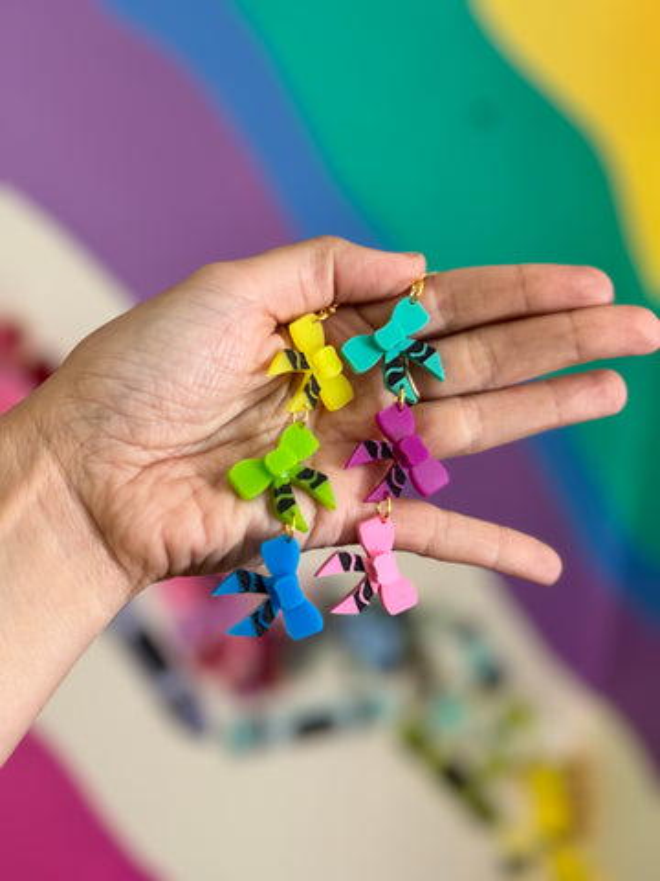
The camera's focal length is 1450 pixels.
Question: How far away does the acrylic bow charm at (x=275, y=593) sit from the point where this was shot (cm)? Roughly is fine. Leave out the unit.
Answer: 40

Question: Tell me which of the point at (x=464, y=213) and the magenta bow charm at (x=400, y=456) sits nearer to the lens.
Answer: magenta bow charm at (x=400, y=456)

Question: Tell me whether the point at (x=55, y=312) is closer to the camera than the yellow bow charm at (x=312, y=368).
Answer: No.

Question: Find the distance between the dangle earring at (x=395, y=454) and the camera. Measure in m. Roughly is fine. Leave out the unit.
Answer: 0.41

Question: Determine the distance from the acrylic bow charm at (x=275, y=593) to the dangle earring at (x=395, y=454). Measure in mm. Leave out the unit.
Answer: 52

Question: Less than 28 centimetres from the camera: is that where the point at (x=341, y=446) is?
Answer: No.

